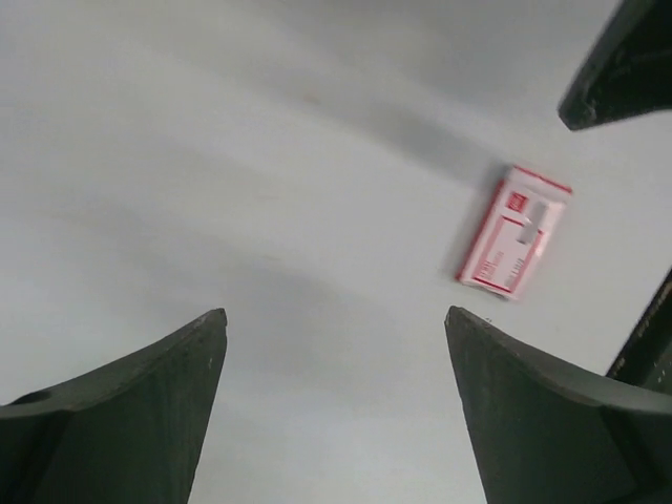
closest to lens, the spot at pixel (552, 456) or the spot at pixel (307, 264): spot at pixel (552, 456)
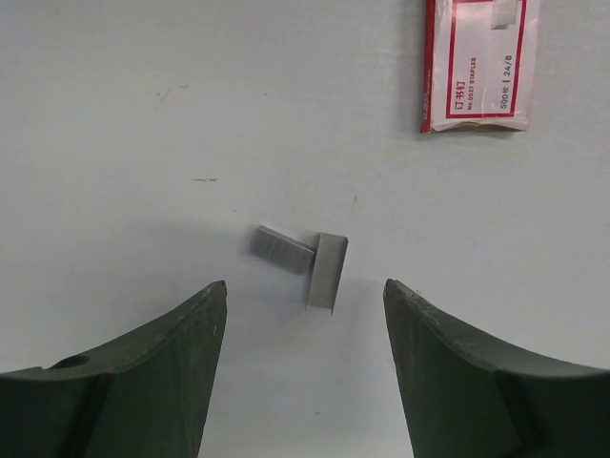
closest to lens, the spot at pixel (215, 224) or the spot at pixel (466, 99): spot at pixel (466, 99)
